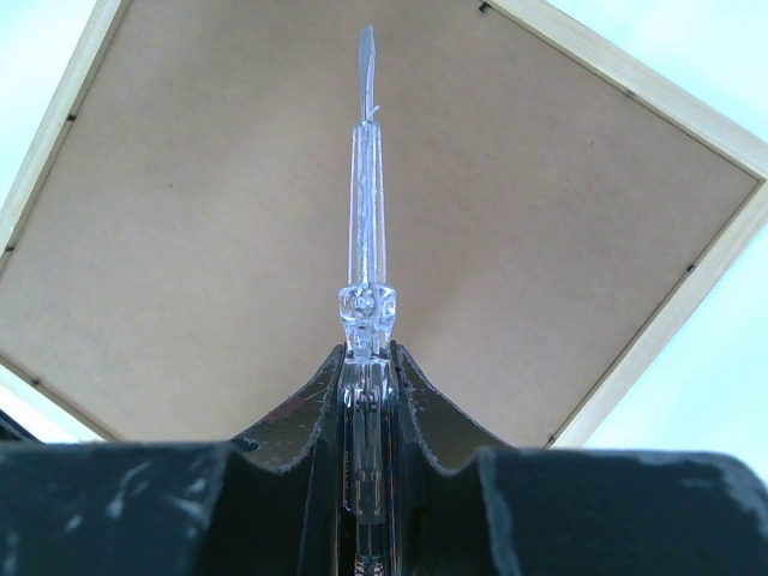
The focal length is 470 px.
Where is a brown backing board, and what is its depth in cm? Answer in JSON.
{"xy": [172, 281], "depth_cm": 32.2}
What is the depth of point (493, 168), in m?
0.28
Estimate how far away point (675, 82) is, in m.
0.26
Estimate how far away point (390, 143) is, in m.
0.29
